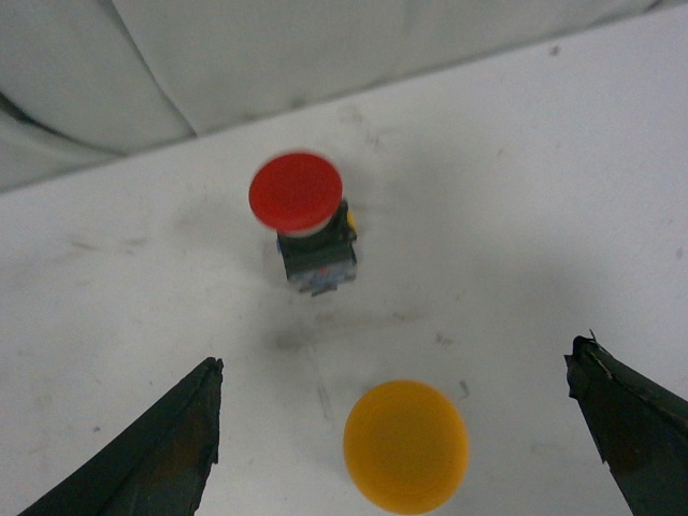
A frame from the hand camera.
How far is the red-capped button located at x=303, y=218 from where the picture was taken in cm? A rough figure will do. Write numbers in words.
seventeen centimetres

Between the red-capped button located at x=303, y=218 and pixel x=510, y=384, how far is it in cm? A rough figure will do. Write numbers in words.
thirteen centimetres

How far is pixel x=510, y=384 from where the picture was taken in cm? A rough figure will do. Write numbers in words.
twenty centimetres

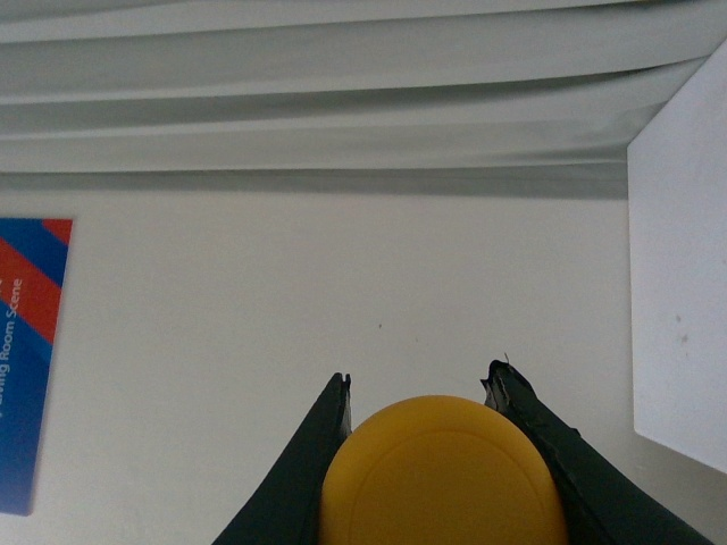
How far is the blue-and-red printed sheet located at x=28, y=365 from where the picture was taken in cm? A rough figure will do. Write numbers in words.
eighty-seven centimetres

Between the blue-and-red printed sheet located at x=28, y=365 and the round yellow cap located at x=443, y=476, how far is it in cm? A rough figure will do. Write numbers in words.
one hundred six centimetres

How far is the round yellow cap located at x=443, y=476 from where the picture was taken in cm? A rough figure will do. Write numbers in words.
six centimetres

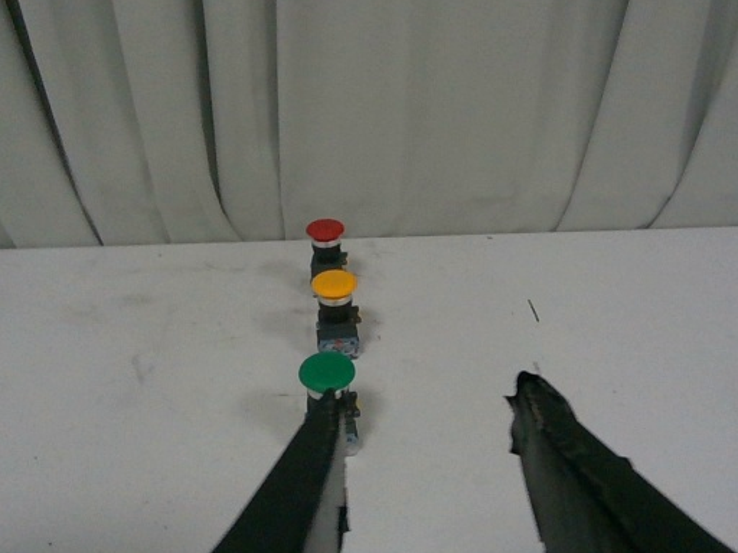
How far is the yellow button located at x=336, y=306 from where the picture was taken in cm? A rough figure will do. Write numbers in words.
forty-eight centimetres

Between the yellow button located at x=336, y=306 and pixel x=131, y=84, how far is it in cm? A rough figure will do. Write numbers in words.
thirty-one centimetres

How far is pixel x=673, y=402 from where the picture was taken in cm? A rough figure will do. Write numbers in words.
forty-six centimetres

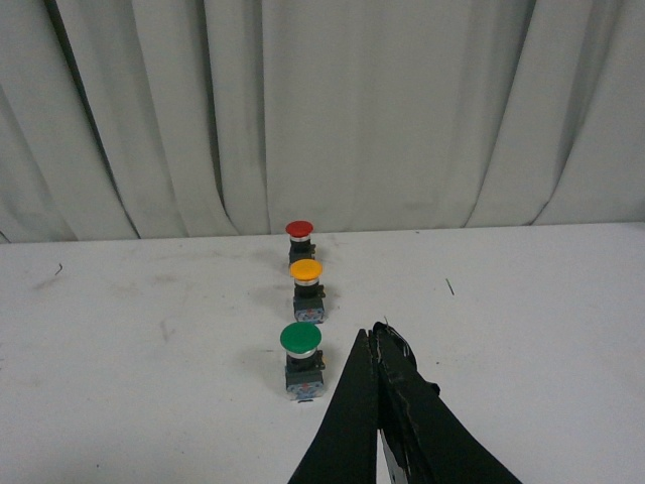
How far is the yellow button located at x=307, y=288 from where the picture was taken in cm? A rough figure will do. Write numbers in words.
forty-six centimetres

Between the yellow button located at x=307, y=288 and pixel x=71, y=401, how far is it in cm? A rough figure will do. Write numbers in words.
twenty-seven centimetres

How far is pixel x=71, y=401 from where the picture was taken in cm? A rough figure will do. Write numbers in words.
forty-one centimetres

